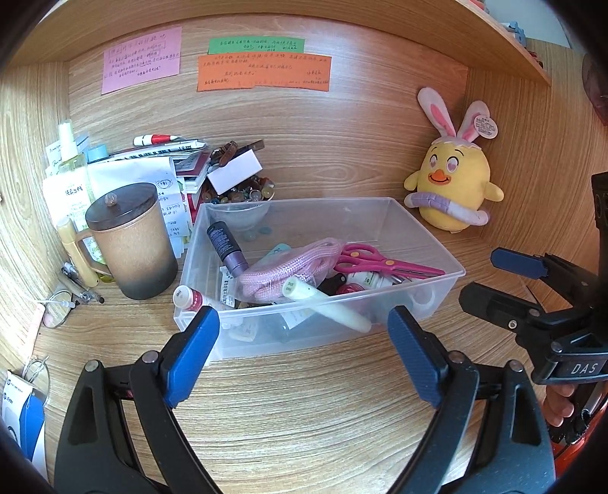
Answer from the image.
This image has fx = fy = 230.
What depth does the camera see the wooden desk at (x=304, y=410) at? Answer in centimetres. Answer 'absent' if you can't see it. It's roughly 15.5 cm from the lens.
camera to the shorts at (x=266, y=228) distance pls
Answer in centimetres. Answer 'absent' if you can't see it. absent
